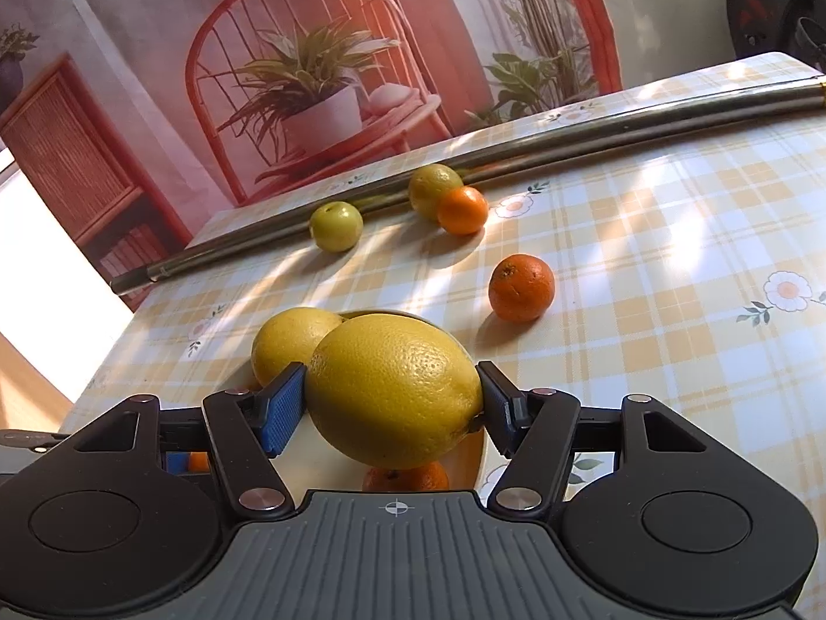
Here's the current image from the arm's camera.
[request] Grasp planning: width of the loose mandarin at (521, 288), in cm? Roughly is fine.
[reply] Maybe 4 centimetres.
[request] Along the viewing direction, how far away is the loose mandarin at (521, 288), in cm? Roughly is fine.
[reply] Close to 23 centimetres.
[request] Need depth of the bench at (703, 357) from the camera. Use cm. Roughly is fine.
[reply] Around 17 centimetres.
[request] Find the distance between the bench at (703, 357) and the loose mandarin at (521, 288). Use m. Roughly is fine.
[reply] ~0.10 metres
